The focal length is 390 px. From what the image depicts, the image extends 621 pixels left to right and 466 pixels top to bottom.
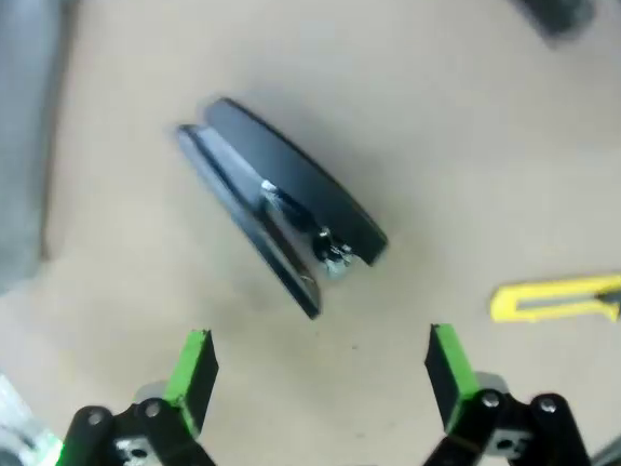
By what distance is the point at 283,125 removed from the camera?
20.4cm

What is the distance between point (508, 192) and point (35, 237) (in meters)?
0.296

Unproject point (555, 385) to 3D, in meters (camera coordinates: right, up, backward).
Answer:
(0.201, -0.124, -0.256)

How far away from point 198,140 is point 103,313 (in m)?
0.139

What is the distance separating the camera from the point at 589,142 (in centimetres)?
20.8

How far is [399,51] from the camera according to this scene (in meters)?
0.195

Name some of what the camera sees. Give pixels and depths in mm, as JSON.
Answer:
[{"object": "yellow utility knife", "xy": [561, 298], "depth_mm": 235}]

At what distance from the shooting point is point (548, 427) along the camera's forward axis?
0.263ft

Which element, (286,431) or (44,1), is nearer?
(44,1)

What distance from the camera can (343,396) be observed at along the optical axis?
0.250 m

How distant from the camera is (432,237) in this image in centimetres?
22.2

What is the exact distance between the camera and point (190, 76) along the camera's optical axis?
7.70 inches

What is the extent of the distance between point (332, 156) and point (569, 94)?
16.3cm

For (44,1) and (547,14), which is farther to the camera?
(547,14)

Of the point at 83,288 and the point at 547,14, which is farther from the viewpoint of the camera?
the point at 83,288

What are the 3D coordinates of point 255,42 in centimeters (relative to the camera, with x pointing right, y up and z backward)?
(-2.9, 10.3, -19.2)

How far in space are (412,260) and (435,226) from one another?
2.4 cm

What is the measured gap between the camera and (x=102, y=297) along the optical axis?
0.229 m
